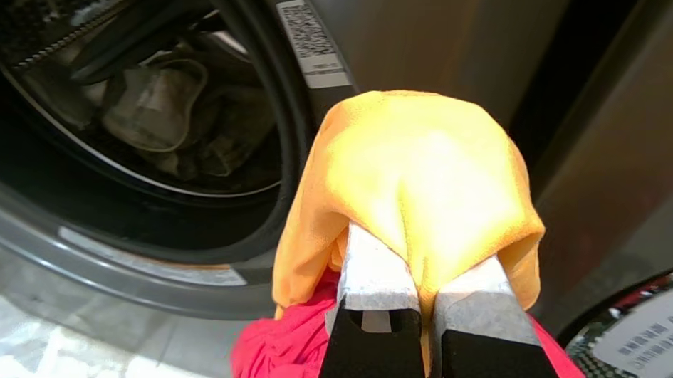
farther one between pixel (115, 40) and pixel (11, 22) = Pixel (115, 40)
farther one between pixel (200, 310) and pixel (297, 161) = Pixel (200, 310)
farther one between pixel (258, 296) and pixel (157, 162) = Pixel (157, 162)
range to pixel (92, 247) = 57.9 centimeters
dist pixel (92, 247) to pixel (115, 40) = 34.1 centimeters
